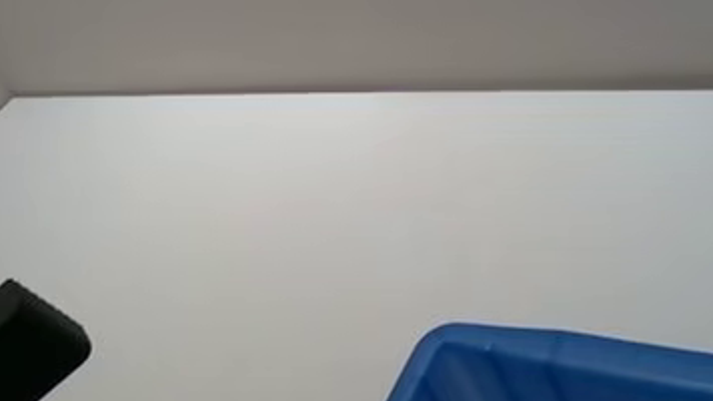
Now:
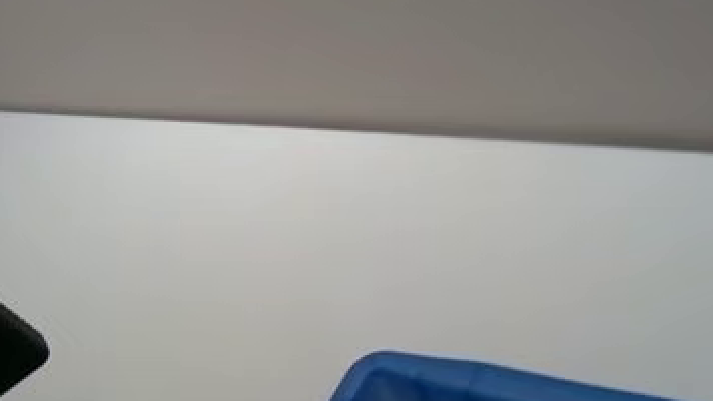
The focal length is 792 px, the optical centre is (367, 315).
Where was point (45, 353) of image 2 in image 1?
[86, 348]
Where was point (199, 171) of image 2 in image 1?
[241, 144]
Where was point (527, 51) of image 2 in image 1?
out of view
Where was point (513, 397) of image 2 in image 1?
[603, 368]
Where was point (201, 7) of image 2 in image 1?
out of view
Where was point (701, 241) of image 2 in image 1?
out of view
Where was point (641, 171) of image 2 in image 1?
out of view
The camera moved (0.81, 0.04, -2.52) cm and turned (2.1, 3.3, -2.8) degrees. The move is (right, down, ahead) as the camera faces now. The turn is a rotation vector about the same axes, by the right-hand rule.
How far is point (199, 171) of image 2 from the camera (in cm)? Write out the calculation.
Match in image 1: (241, 144)
Lens distortion: small
Corrected for the turn = (241, 144) rotated by (-2.1, -3.3, 2.8) degrees = (203, 165)
Shift in y = 165 − 171 = -6 px, too small to triangulate
Depth ≈ 61.1 cm
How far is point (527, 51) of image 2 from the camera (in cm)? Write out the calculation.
Match in image 1: out of view, so can't triangulate
Depth ≈ 47.0 cm
